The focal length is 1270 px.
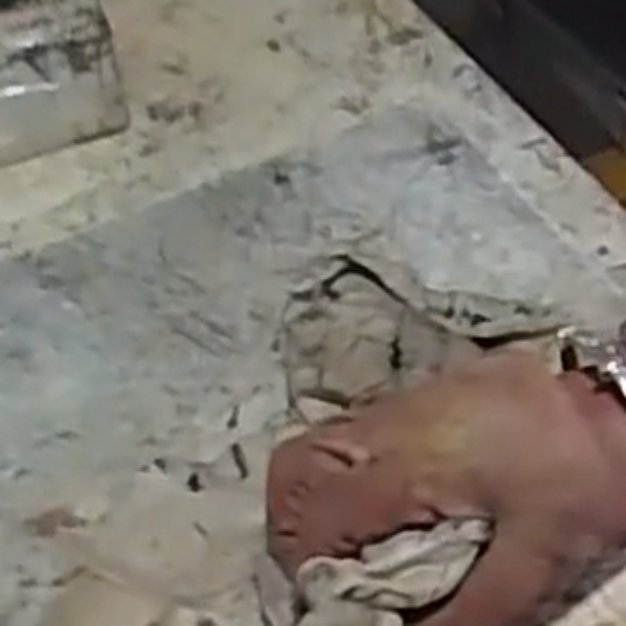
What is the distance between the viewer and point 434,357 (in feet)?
1.55

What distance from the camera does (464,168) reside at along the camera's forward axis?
57.9cm

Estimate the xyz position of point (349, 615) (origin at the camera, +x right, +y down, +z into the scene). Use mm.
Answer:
(11, 88, 364)

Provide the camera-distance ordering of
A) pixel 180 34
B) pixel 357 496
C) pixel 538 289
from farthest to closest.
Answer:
pixel 180 34
pixel 538 289
pixel 357 496

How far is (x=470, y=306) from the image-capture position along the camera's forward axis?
1.628 feet

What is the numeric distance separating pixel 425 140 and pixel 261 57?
0.12 meters

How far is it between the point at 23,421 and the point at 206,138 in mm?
203

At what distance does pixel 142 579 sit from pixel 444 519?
112 mm

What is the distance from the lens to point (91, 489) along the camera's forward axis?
468 millimetres

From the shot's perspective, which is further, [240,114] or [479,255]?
[240,114]

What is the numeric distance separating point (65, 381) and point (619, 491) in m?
0.23

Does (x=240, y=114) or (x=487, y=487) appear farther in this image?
(x=240, y=114)

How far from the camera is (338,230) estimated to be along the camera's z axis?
22.02 inches

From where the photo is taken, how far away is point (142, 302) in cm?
53.7

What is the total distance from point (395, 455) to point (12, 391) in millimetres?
190

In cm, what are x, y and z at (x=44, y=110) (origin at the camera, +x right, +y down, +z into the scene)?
(-12.9, -9.7, 61.9)

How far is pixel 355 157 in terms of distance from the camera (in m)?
0.59

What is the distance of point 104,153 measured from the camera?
0.64m

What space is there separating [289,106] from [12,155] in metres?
0.14

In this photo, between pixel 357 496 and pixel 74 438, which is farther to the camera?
pixel 74 438

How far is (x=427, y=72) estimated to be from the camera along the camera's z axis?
654 mm

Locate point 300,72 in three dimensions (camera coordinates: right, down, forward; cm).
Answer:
(-0.7, -12.3, 66.6)

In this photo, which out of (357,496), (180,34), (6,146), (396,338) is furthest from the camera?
(180,34)
